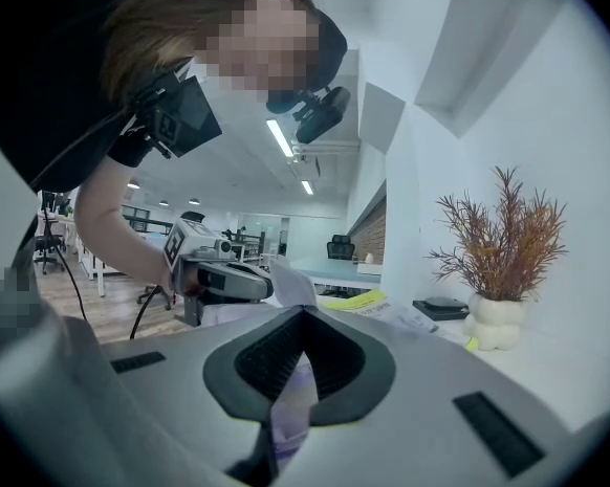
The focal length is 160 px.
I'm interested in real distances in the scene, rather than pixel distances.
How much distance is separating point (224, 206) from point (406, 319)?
5.372m

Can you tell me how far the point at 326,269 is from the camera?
1158mm

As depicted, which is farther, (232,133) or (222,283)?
(232,133)

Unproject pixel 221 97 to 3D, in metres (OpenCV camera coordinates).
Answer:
(-1.493, -2.562, 1.941)

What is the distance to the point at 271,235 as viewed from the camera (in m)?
4.718

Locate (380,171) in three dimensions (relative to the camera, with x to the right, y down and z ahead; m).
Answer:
(0.639, -0.598, 1.166)

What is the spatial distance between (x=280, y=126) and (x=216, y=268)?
3208mm

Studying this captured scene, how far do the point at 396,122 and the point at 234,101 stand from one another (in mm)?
3016

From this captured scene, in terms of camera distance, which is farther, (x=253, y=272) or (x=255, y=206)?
(x=255, y=206)

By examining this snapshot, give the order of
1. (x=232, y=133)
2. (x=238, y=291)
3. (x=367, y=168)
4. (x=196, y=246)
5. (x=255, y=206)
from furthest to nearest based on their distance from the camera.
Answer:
(x=255, y=206), (x=232, y=133), (x=367, y=168), (x=196, y=246), (x=238, y=291)

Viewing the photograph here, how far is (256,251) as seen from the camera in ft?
15.099

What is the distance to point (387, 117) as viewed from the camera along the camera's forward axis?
0.561m

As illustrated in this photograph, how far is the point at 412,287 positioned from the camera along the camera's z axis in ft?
1.412

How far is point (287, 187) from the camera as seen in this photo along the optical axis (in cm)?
485.9

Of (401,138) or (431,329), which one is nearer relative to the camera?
(431,329)

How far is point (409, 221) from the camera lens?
0.494 meters

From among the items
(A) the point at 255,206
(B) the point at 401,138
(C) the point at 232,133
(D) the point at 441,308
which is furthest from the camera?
(A) the point at 255,206

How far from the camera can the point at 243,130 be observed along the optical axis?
2.852 m

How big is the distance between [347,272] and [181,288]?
39.70 inches

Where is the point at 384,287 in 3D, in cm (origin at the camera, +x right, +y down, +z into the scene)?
(39.8, 22.6, 74.1)

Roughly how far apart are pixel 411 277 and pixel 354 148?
3180mm

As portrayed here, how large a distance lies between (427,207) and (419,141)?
0.241 meters

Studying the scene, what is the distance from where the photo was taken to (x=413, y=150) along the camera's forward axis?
0.431 meters
